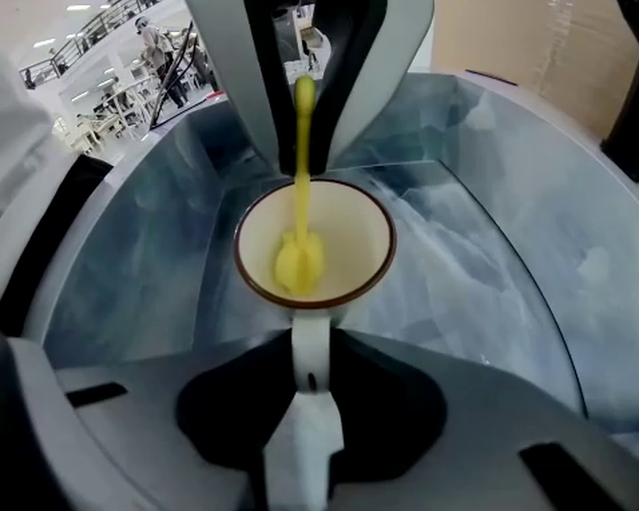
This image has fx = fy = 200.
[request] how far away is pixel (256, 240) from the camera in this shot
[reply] about 110 mm
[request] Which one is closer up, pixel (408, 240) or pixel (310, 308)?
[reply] pixel (310, 308)
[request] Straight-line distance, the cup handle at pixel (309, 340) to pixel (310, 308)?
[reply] about 18 mm
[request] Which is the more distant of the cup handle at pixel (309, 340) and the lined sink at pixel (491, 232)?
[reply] the lined sink
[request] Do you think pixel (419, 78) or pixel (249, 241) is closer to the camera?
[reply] pixel (249, 241)
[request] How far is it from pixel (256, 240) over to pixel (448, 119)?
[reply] about 307 mm
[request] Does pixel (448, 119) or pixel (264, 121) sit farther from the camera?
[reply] pixel (448, 119)
